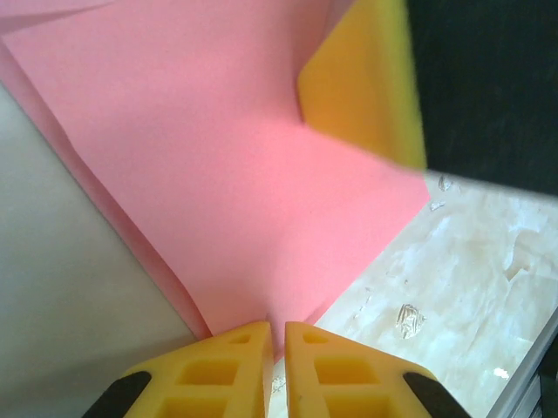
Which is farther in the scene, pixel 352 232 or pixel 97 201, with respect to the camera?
pixel 352 232

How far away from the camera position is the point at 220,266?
84 millimetres

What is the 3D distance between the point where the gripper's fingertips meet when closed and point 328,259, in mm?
28

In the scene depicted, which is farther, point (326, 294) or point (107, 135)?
point (326, 294)

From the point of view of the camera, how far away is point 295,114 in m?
0.092

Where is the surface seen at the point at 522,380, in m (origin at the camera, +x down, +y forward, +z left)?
(0.108, 0.219, -0.161)

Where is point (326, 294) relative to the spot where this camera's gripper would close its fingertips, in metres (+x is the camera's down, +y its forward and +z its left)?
(-0.009, 0.013, -0.016)

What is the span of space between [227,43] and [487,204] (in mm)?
146

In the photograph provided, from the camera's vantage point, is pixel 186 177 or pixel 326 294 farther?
pixel 326 294

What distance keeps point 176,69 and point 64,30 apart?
21 millimetres

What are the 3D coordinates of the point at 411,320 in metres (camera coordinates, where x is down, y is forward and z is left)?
(0.043, 0.135, -0.055)

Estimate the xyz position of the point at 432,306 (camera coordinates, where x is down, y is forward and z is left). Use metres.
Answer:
(0.040, 0.144, -0.067)

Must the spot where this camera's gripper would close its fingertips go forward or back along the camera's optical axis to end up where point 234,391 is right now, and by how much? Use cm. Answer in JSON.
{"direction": "back", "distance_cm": 3.6}

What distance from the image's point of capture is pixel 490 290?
0.176 meters

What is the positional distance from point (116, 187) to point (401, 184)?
0.308 ft

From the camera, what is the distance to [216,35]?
0.077 m

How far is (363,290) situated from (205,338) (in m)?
0.057

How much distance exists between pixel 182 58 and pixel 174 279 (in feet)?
0.159

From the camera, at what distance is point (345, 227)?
0.108m

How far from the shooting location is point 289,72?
0.293 ft

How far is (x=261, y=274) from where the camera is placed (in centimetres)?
9.1

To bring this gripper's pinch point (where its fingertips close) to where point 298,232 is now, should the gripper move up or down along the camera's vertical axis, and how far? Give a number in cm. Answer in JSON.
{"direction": "up", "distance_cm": 2.9}

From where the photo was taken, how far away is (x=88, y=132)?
6.5 centimetres

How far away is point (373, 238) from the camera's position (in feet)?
0.383

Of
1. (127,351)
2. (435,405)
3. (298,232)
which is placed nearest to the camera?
(435,405)

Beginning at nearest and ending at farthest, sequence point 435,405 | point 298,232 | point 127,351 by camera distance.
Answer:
point 435,405 < point 127,351 < point 298,232
